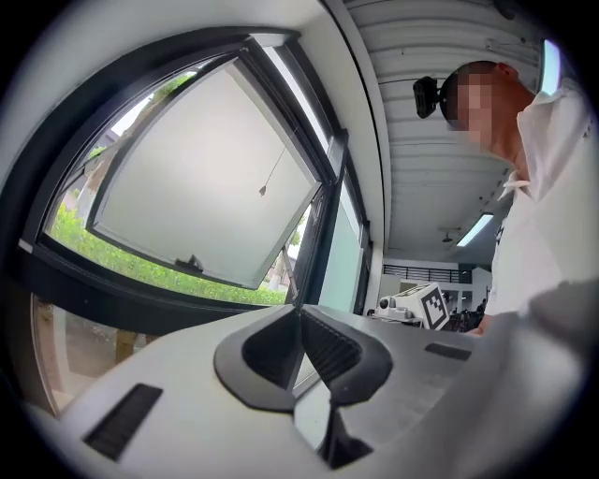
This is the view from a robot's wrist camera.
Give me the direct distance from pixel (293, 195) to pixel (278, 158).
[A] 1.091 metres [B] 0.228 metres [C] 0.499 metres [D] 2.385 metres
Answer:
B
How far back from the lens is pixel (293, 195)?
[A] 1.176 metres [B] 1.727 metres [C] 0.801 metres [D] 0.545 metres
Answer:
C
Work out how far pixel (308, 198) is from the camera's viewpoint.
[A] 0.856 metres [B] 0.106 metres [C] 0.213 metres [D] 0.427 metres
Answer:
A
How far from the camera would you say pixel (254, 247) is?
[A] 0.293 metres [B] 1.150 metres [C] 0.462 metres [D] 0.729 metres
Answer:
D
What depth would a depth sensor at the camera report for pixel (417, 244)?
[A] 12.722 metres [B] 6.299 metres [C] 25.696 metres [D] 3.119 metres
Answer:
D
